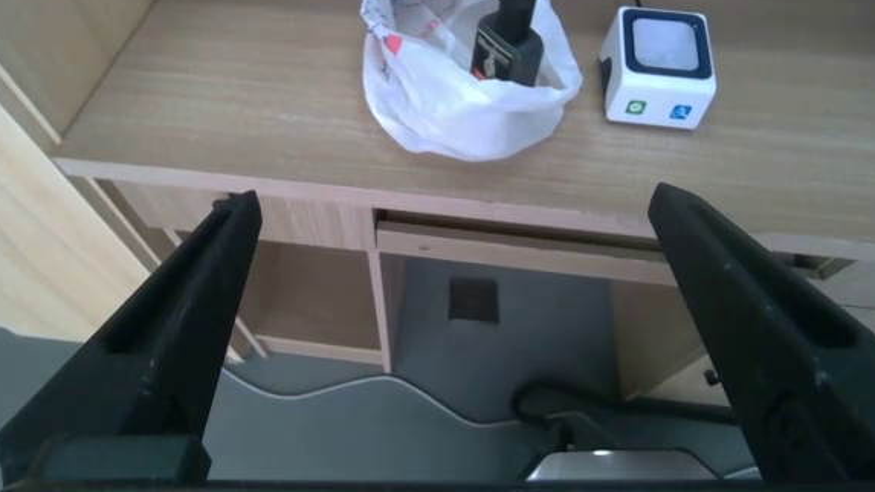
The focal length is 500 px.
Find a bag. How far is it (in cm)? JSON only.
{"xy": [464, 118], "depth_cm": 43.1}
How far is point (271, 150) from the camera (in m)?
0.501
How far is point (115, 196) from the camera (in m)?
0.589
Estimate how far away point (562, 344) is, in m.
1.137
